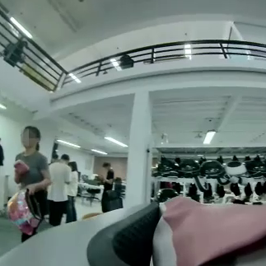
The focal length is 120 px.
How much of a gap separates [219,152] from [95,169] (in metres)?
6.12

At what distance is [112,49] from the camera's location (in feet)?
16.78

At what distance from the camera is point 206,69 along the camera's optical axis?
1475 mm

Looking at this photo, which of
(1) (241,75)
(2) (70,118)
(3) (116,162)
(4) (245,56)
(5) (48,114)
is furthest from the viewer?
(3) (116,162)

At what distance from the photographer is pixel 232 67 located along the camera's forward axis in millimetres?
1289

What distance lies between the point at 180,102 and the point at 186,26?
11.830 ft

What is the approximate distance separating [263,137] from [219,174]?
4.14 metres

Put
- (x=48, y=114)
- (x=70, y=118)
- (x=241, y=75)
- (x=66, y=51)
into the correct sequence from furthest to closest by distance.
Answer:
(x=66, y=51) > (x=70, y=118) > (x=48, y=114) > (x=241, y=75)

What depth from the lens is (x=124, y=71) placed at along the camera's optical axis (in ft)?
6.49

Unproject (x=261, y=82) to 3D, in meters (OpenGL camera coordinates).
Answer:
(1.723, 0.752, -1.116)

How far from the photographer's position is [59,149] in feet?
20.98

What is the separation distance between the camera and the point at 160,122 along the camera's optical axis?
3417mm

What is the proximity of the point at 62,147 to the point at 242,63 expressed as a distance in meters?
7.53

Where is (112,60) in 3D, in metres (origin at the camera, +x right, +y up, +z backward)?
(-0.534, 1.728, -2.826)

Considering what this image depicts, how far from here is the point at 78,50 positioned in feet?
12.62

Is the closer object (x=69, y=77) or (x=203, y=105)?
(x=203, y=105)

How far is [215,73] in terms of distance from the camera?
1436mm

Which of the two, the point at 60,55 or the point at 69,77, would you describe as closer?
the point at 69,77

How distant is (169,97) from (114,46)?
4.74 metres

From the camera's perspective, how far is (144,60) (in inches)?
91.04

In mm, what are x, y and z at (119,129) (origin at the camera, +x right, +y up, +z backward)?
(-440, 111, -4199)

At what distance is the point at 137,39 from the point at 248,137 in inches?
226.62

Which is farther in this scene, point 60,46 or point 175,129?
point 60,46
